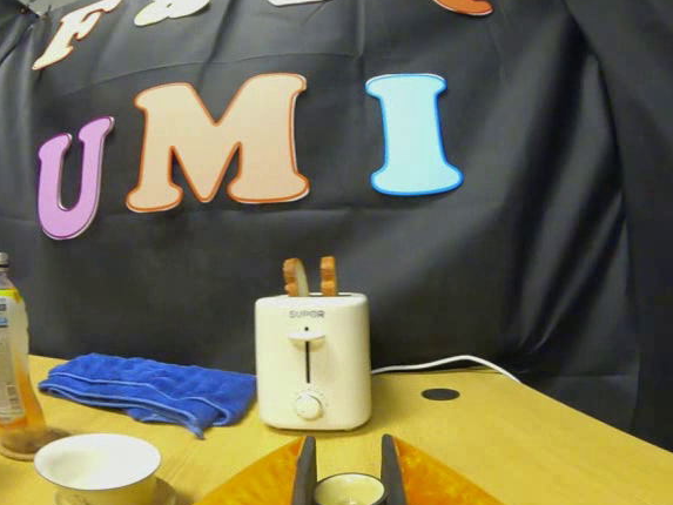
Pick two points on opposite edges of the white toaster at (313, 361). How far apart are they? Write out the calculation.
Actual span ≈ 12.7 cm
Edge pixels: (257, 364), (369, 360)
Span in pixels = √((369 − 257)² + (364 − 360)²) = 112 px
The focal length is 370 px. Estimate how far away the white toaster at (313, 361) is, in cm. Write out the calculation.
Depth = focal length × actual span ÷ span in pixels = 370 × 12.7 ÷ 112 = 42.0 cm
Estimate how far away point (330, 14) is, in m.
0.693
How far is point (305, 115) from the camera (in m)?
0.691
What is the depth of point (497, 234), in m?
0.650
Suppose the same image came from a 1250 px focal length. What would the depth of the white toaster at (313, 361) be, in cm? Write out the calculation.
Depth = focal length × actual span ÷ span in pixels = 1250 × 12.7 ÷ 112 = 141.7 cm
